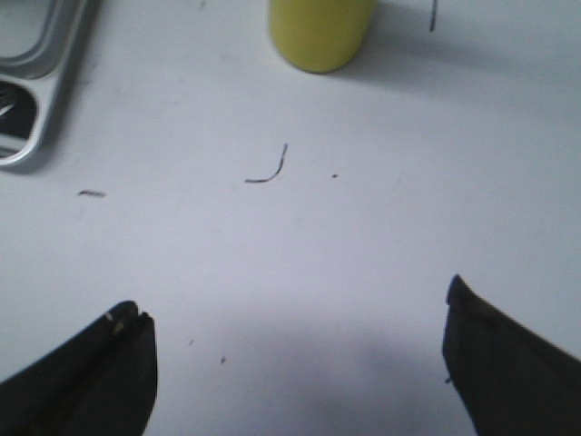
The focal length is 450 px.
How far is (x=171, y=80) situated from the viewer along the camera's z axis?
0.948ft

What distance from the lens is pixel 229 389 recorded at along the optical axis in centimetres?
25.5

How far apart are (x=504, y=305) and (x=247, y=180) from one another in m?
0.176

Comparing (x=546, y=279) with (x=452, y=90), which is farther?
(x=452, y=90)

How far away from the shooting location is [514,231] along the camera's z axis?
287 mm

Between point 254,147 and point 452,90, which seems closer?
point 254,147

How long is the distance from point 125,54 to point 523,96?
267mm

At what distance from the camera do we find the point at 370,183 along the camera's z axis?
0.940 feet

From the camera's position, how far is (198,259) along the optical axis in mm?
268

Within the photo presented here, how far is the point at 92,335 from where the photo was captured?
0.093 metres

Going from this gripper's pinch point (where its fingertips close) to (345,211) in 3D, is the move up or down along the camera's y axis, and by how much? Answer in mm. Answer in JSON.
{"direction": "up", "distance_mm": 30}

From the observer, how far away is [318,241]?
0.906ft

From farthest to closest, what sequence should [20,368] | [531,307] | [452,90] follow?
[452,90]
[531,307]
[20,368]

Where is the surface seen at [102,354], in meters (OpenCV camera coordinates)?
(-0.037, 0.029, 0.089)

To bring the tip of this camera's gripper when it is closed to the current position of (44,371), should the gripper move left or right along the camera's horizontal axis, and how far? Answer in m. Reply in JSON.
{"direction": "left", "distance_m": 0.046}

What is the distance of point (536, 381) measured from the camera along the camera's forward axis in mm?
76

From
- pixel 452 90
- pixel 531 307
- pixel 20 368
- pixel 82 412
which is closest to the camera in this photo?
pixel 82 412

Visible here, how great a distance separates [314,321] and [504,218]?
139mm

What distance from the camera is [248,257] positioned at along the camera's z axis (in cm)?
27.1

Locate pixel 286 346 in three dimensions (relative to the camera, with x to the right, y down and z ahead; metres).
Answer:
(-0.001, 0.081, 0.262)

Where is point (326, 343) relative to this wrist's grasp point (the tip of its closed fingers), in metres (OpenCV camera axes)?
(0.020, 0.048, 0.148)

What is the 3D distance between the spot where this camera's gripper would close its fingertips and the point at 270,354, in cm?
15.4

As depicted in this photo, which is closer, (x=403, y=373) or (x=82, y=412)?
(x=82, y=412)

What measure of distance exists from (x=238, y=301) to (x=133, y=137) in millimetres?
120

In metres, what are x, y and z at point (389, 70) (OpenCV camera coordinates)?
(0.069, -0.093, 0.304)

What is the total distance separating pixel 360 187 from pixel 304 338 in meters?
0.099

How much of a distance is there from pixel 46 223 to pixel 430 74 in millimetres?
262
